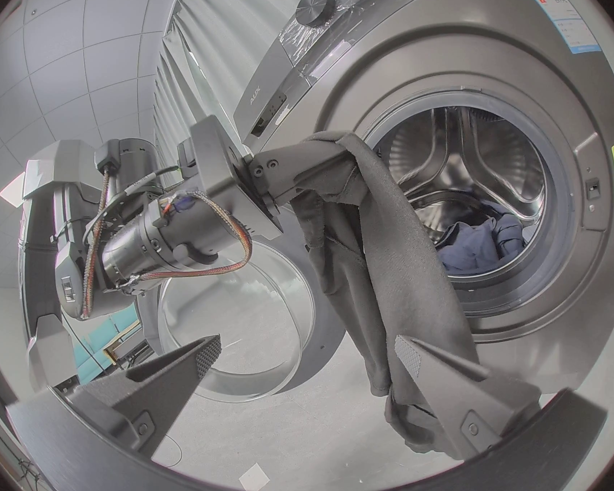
What's the camera's distance to the garment seen at x=390, y=276?
It's about 0.131 metres away.
I'd like the distance from the camera to the surface at x=370, y=121.
Somewhere near 0.209 metres.
please estimate depth for the surface at x=181, y=361
0.062 metres, roughly.
What distance is the surface at x=380, y=178 from the camera at?
0.109 metres, roughly.
Along the viewing direction, how far away is the surface at x=301, y=108?
It's roughly 0.243 metres from the lens.
